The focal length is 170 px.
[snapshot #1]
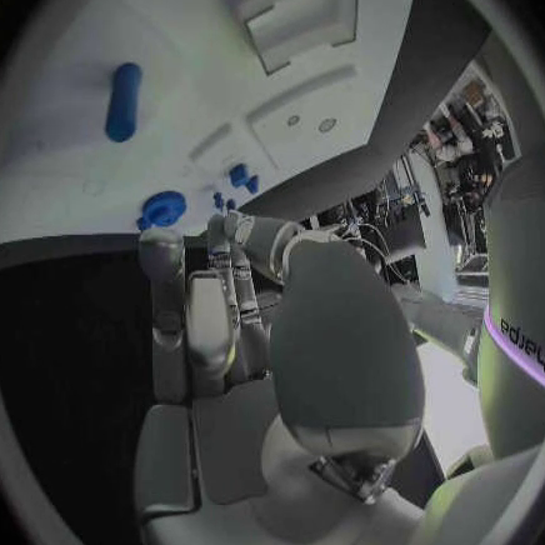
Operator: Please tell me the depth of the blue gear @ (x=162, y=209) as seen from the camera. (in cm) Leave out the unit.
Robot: 19.2
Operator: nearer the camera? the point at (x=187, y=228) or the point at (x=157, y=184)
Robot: point at (x=157, y=184)
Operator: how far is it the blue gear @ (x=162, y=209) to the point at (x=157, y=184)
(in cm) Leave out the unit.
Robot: 4.0
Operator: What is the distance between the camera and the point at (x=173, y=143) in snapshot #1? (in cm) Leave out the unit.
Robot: 12.1
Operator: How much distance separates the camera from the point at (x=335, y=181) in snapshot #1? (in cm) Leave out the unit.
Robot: 38.1
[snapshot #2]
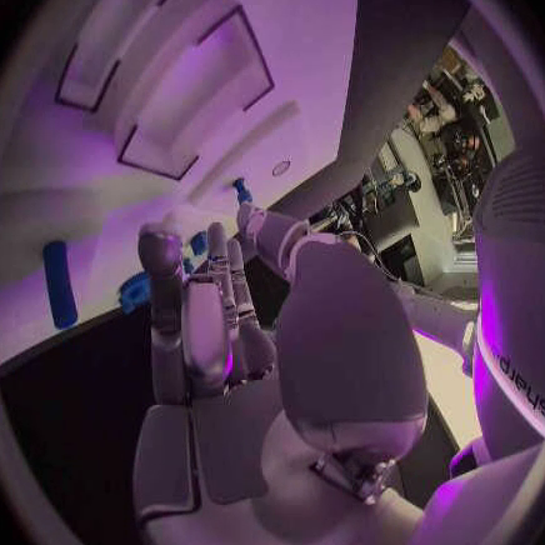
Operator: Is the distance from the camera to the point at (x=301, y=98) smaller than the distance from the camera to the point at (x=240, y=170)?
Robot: Yes.
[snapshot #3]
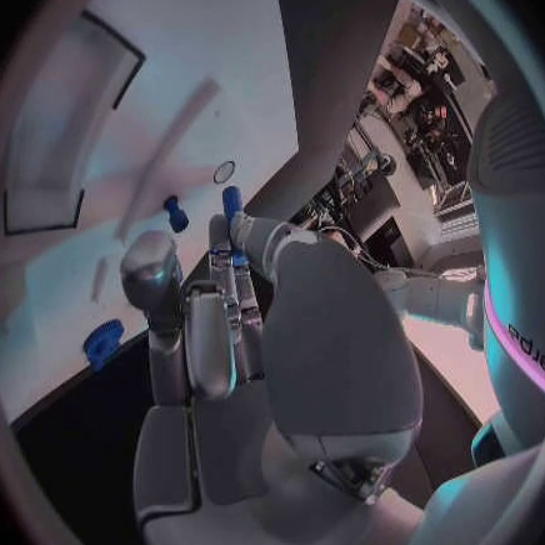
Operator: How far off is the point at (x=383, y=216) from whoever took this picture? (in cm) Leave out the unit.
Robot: 128.6
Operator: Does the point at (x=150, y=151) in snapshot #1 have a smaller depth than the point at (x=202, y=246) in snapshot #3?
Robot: Yes.
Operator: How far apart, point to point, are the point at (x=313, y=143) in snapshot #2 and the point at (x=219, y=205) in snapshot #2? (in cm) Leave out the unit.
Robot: 11.1
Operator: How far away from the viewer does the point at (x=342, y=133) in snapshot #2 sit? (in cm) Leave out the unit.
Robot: 16.6
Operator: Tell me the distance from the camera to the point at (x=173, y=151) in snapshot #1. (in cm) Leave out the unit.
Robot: 13.0
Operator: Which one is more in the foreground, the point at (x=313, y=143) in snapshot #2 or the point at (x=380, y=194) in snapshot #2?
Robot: point at (x=313, y=143) in snapshot #2
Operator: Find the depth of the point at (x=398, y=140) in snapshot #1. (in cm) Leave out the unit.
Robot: 23.7
